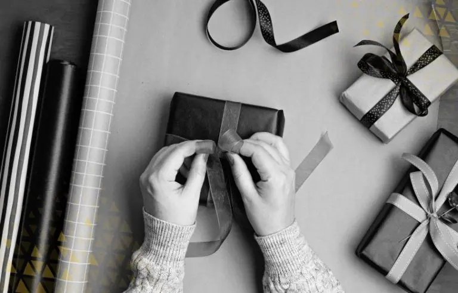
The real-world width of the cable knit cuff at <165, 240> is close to 0.071 meters.
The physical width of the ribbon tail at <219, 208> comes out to 0.022 meters.
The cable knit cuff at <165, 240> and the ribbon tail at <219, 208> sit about 0.084 meters from each other.
